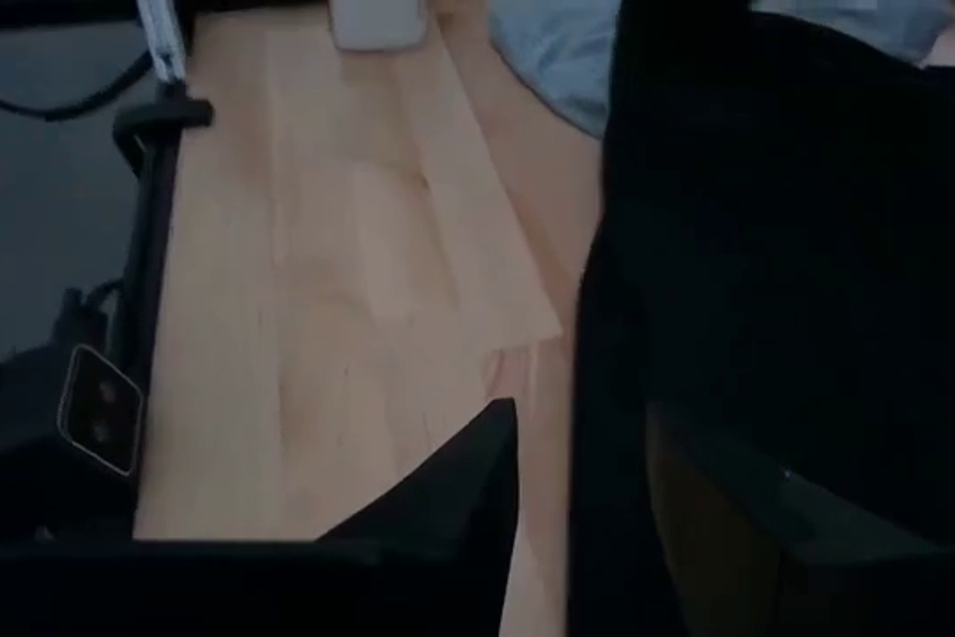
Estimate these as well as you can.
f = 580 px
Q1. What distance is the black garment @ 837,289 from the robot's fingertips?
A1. 249 millimetres

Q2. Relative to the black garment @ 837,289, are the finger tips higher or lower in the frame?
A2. lower

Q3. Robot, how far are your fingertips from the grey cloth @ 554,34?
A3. 406 millimetres

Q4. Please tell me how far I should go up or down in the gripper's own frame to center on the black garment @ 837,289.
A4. down: 35 millimetres

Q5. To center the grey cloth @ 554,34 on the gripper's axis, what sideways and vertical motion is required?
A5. right: 9 millimetres and up: 107 millimetres

